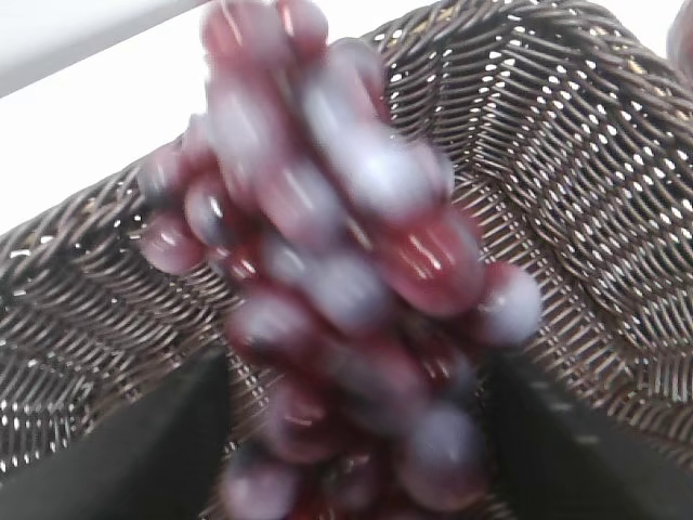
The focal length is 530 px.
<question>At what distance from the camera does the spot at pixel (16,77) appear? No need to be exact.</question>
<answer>0.30 m from the camera.</answer>
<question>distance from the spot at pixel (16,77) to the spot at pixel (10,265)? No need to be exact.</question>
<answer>I get 0.19 m.</answer>
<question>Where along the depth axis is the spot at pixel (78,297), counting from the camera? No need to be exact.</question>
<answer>Approximately 0.19 m.</answer>
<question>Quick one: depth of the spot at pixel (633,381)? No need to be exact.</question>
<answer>Maybe 0.24 m.</answer>
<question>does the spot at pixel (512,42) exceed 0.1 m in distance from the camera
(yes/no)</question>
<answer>yes</answer>
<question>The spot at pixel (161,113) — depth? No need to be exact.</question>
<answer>The depth is 0.29 m.</answer>
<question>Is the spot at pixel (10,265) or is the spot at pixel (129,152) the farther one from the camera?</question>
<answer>Farther: the spot at pixel (129,152)</answer>
